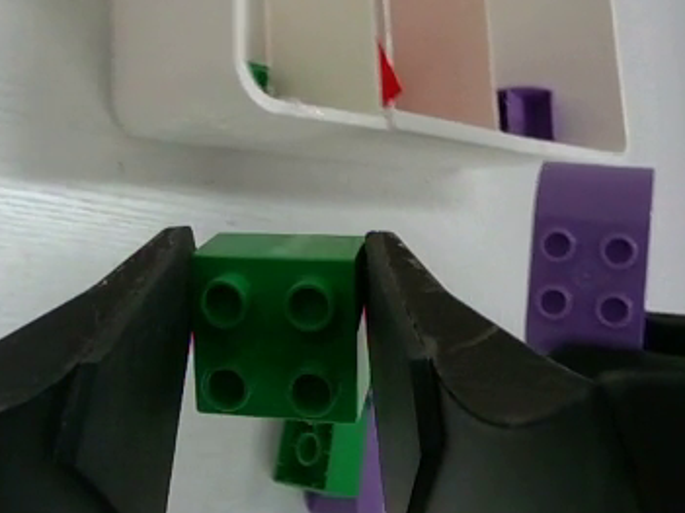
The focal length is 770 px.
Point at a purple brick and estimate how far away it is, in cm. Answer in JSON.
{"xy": [592, 219], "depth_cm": 21.2}
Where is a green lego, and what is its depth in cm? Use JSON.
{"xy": [322, 453], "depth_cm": 31.1}
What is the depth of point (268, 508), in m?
0.317
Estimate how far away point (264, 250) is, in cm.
14.3
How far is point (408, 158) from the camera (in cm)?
37.0
